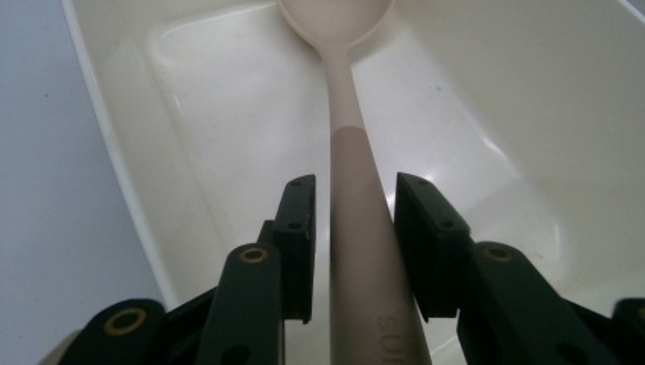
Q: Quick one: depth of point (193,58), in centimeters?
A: 21.4 cm
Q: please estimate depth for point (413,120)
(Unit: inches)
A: 8.5 in
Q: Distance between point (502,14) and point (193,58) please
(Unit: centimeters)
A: 18.9 cm
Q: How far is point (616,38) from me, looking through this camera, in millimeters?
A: 147 mm
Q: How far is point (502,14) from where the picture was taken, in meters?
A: 0.187 m
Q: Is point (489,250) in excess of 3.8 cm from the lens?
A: yes
